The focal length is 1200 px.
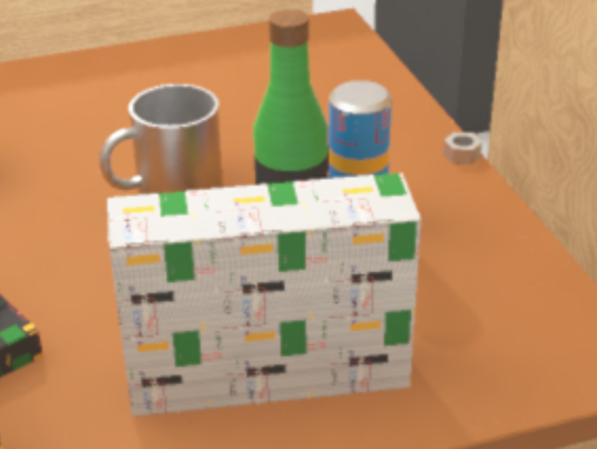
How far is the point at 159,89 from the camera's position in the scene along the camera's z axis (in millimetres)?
1135

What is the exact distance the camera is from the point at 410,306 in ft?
2.861

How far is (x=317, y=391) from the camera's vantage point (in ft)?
2.971

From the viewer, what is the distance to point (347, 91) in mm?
1030

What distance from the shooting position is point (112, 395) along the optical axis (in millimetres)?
914

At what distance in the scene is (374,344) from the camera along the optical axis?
888 millimetres

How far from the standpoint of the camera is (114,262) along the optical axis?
0.813 meters
